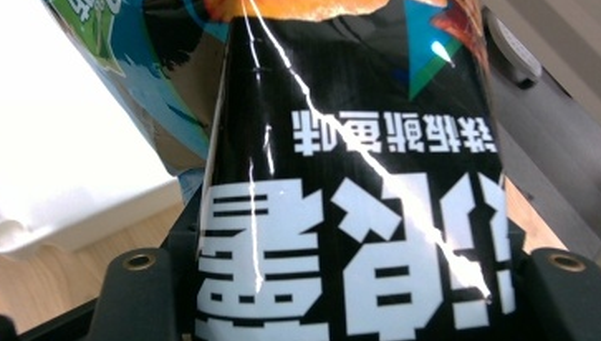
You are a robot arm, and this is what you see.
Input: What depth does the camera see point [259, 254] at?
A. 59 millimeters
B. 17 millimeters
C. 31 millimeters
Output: A. 59 millimeters
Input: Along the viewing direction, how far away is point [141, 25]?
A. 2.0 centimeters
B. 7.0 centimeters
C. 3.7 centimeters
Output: B. 7.0 centimeters
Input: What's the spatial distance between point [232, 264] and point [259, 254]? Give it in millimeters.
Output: 5 millimeters
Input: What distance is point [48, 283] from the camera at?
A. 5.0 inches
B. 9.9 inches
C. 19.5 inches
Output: B. 9.9 inches
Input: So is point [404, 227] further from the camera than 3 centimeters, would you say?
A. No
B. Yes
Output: B. Yes
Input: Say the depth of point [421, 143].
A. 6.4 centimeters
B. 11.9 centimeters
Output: A. 6.4 centimeters
